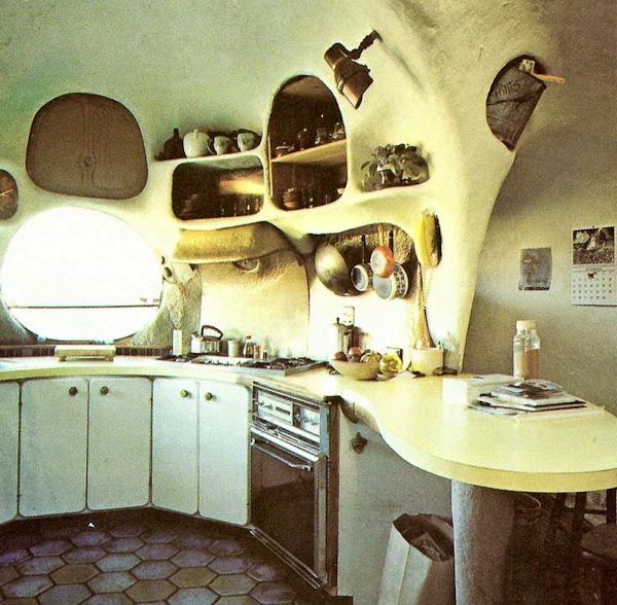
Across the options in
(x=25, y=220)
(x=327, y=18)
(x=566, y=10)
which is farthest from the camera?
(x=25, y=220)

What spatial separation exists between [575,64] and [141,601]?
2.95m

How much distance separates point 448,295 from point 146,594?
197 centimetres

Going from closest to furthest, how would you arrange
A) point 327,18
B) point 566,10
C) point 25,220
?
point 566,10 < point 327,18 < point 25,220

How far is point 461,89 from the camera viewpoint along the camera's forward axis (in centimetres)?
242

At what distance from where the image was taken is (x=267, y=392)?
311cm

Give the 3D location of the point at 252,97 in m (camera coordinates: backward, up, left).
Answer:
(-3.79, 1.30, 0.35)

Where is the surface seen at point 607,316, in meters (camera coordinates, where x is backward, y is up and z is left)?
(-2.47, -0.06, -1.23)

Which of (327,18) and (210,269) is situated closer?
(327,18)

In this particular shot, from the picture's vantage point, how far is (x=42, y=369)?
3.50 m

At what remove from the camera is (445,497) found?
258 cm

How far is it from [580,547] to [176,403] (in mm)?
2353

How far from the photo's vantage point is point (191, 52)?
3.71m

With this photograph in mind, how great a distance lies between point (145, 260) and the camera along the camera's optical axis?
435cm

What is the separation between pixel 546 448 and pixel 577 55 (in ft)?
5.44

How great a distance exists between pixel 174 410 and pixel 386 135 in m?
1.97

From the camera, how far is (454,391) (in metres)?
2.11

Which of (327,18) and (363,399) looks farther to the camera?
(327,18)

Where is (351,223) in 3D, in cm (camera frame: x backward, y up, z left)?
(-332, 43, -24)

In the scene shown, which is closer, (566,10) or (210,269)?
(566,10)

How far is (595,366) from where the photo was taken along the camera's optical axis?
2521 mm

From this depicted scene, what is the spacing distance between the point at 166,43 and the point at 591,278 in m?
2.80

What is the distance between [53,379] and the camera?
354 cm
